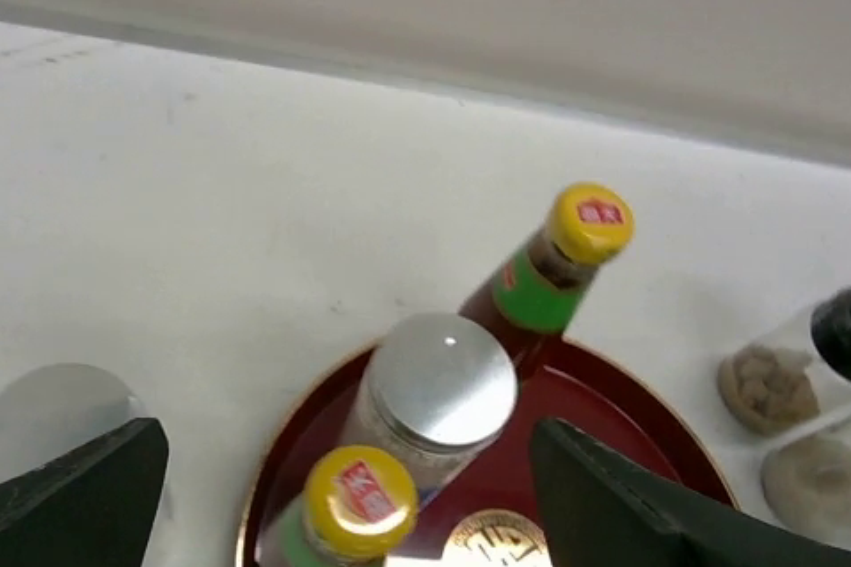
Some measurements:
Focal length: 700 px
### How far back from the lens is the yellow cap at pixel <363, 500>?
0.20 meters

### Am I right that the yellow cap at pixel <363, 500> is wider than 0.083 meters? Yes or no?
no

